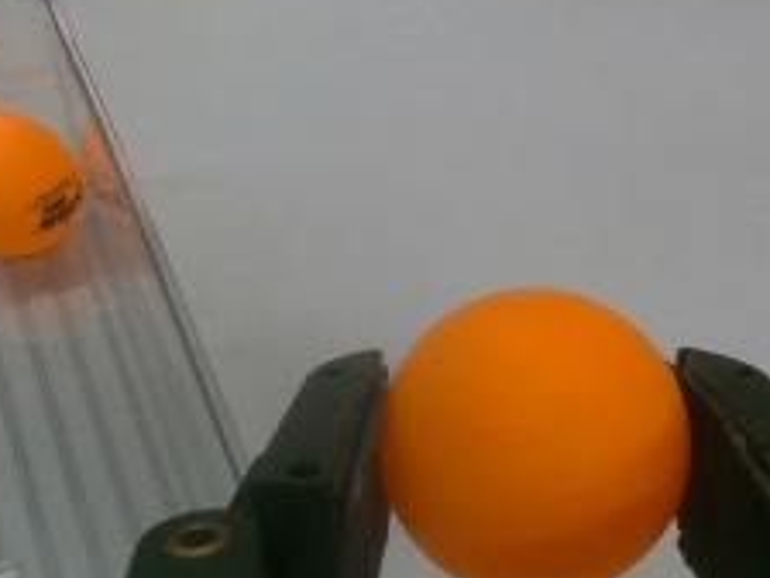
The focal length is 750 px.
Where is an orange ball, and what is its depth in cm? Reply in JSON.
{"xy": [534, 424], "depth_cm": 7.1}
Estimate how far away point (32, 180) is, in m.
0.199
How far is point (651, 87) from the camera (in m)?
0.353
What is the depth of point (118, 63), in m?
0.274
